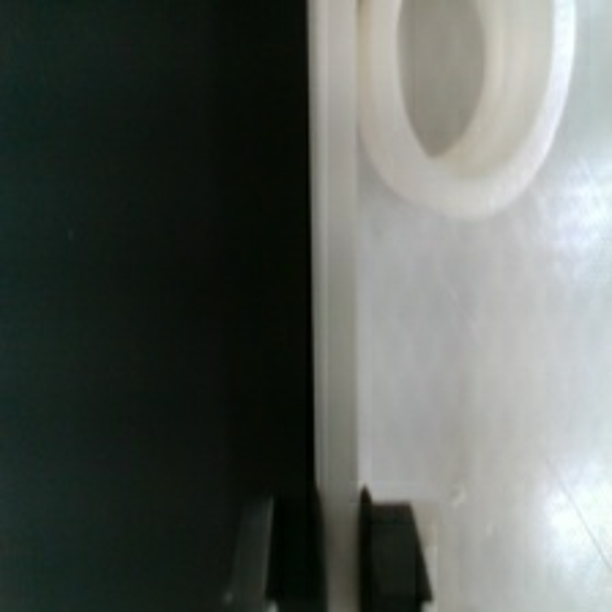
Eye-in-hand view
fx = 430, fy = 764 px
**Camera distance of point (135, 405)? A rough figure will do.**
About 15 centimeters.

